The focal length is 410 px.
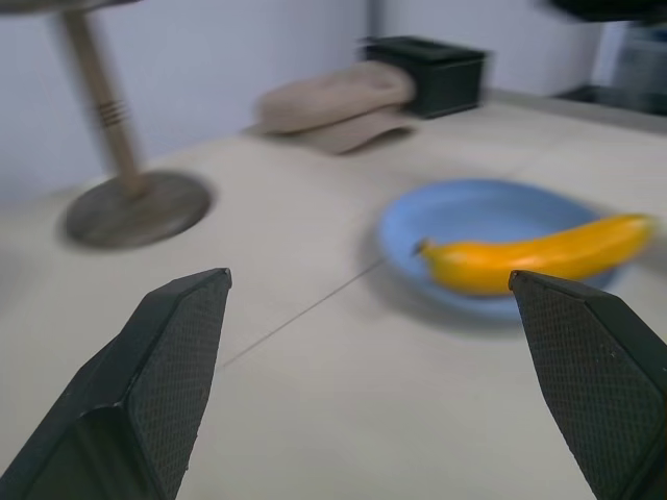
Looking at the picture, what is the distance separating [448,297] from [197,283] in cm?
22.9

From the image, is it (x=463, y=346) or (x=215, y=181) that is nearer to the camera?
(x=463, y=346)

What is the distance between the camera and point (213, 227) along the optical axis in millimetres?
418

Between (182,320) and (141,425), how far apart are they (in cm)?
2.0

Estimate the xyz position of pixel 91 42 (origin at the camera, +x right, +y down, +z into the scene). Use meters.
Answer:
(-0.214, -0.184, 0.355)

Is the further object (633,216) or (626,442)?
(633,216)

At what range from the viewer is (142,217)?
0.413 meters

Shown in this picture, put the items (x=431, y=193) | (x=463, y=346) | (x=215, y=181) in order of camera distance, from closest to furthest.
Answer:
(x=463, y=346), (x=431, y=193), (x=215, y=181)

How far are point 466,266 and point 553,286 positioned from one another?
0.202 metres

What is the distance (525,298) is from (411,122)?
595mm

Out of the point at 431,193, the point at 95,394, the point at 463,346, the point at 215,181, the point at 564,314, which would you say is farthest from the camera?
the point at 215,181

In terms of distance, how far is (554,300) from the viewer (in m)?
0.081

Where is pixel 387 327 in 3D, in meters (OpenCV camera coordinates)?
(0.036, 0.054, 0.291)

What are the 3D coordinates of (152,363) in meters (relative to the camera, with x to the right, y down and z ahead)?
(-0.028, 0.017, 0.062)

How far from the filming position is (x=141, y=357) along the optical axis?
62mm

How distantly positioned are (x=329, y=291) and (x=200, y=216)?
185 millimetres

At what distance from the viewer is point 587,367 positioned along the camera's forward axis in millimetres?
73

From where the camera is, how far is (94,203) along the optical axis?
0.441 meters

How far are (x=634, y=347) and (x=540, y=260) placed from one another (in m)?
0.245

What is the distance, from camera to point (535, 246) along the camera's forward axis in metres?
0.295

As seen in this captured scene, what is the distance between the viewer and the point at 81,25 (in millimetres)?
339

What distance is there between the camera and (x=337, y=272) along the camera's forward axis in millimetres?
346

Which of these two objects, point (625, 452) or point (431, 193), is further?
point (431, 193)
